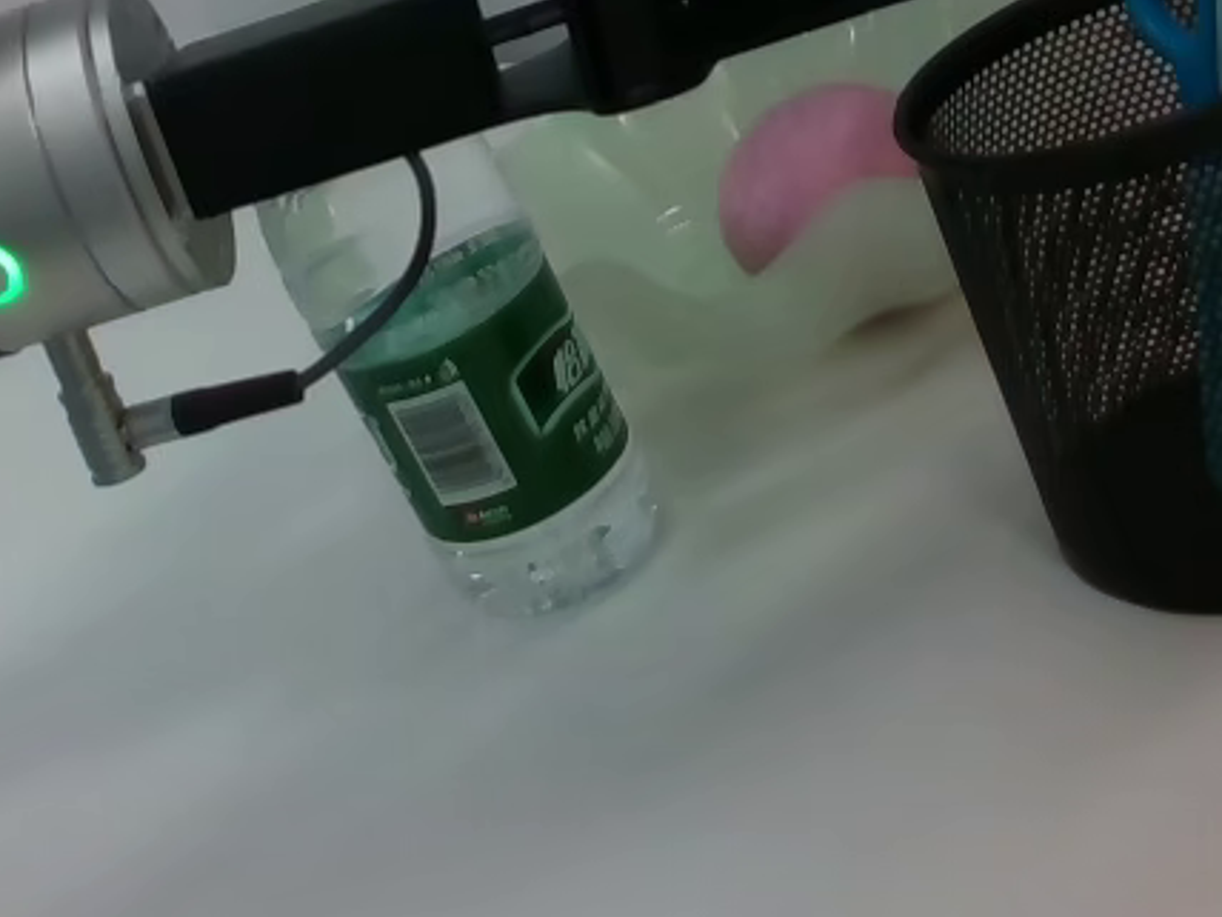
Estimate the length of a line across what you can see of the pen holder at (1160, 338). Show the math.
True size ≈ 11.7 cm
Edges: (1127, 15), (1127, 598)
Size in the image = 598 − 15 = 583 px
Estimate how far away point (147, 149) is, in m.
0.29
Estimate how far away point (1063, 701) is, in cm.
33.4
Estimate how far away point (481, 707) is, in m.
0.42
